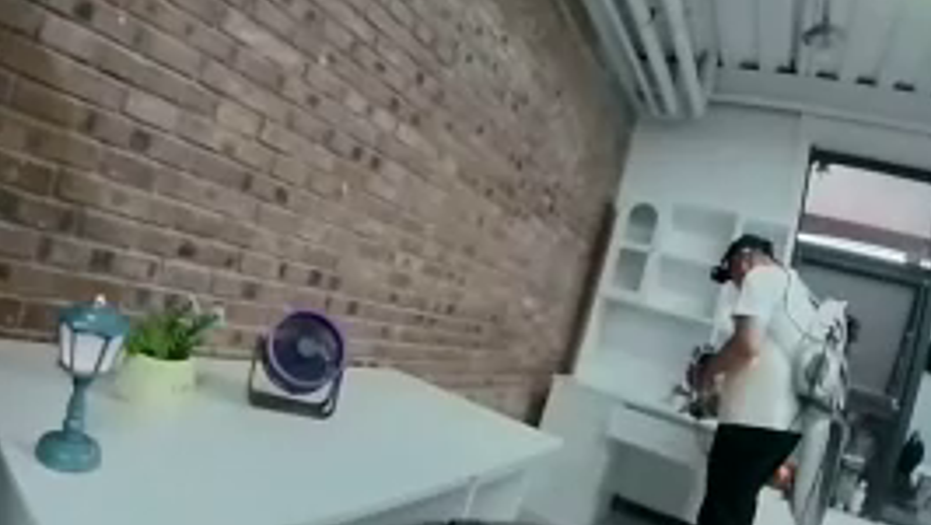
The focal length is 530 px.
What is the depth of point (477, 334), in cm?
211.0
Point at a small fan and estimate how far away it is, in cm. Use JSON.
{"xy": [302, 358], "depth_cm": 91.5}
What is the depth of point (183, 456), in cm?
62.0
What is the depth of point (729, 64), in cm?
288.1
